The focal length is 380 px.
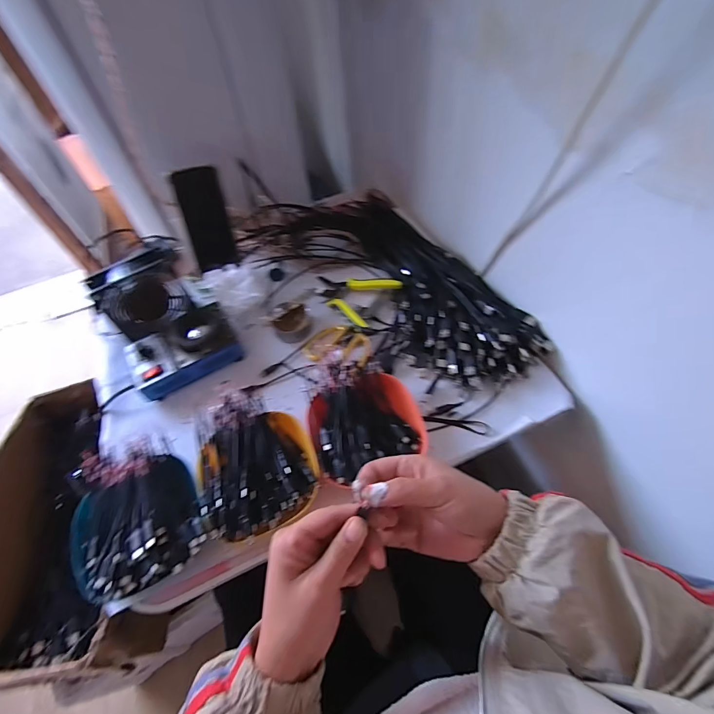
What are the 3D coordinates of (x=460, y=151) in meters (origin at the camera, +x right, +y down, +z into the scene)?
(0.142, -0.284, 0.530)

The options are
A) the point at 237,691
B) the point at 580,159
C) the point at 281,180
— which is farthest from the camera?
the point at 281,180

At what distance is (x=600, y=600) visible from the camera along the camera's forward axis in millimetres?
274

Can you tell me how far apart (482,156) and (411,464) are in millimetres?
403

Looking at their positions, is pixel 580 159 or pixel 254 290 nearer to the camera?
pixel 580 159

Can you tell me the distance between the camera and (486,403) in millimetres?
506

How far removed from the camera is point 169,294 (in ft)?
1.980

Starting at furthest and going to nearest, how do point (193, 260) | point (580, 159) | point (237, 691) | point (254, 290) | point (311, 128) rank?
1. point (311, 128)
2. point (193, 260)
3. point (254, 290)
4. point (580, 159)
5. point (237, 691)

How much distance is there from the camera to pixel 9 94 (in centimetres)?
104.6

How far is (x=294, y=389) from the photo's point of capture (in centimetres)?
54.3

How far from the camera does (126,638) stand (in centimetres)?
52.4

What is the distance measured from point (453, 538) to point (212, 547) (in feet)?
0.854

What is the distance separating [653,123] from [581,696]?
419mm

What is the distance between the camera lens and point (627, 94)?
0.307 metres

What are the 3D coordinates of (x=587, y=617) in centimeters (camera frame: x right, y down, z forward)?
(16.1, 18.2, 26.8)

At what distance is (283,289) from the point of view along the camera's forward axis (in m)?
0.627

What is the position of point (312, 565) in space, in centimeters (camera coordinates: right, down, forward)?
(-3.3, 15.5, 28.5)

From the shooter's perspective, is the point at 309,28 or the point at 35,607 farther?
the point at 309,28

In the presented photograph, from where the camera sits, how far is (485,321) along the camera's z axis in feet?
1.781

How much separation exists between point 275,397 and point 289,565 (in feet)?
0.881

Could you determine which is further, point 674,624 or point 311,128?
point 311,128

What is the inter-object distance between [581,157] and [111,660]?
81.3 cm

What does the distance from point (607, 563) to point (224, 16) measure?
78.2cm
